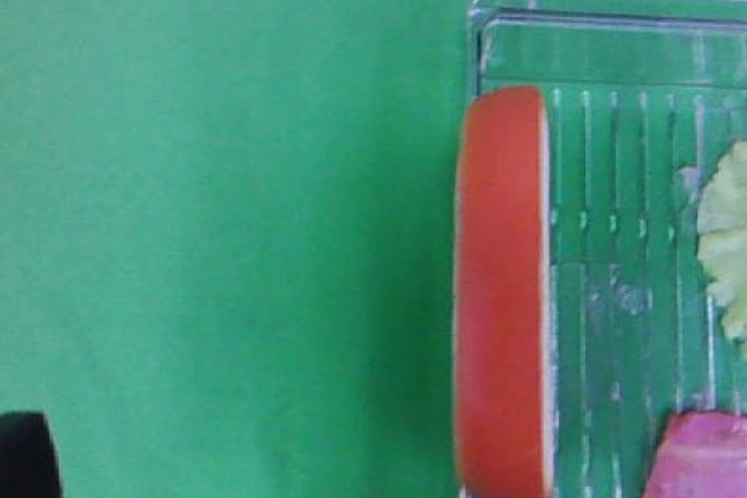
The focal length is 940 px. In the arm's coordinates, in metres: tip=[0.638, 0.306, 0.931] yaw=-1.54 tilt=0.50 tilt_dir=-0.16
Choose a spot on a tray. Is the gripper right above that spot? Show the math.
Tray: pixel (651, 76)
Going straight down, the gripper lands at: (361, 390)
Offset right in the picture ≈ 0.103 m
Offset up in the picture ≈ 0.115 m
Picture right, in the arm's axes = (cos(yaw), sin(yaw)) = (cos(-1.54), sin(-1.54)) = (0.031, -1.000)
Picture up, in the arm's axes = (-sin(yaw), cos(yaw)) = (1.000, 0.031)
Move = offset right × picture right + offset up × picture up = 0.103 × (0.031, -1.000) + 0.115 × (1.000, 0.031) = (0.118, -0.099) m
Target = tip + move = (0.638, 0.306) + (0.118, -0.099) = (0.756, 0.207) m
Distance to move = √(0.118² + (-0.099)²) = 0.154 m
Lined up (within 0.02 m)? 0.154 ≥ 0.02, so no
